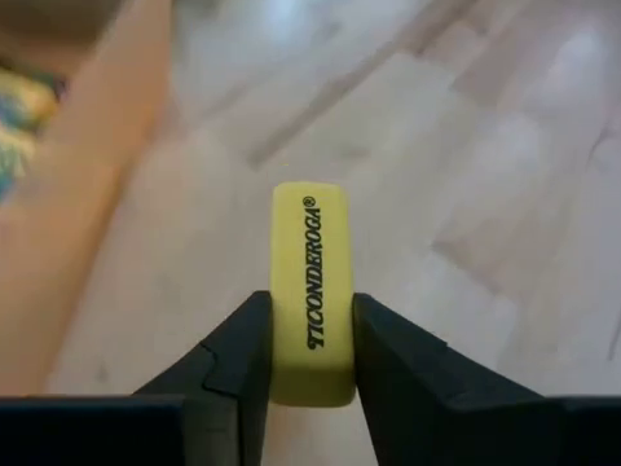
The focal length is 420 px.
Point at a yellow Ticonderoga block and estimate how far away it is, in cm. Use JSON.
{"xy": [312, 291], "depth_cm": 9.9}
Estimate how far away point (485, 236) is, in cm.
21.2
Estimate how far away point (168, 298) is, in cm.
16.3
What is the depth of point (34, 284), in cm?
15.0
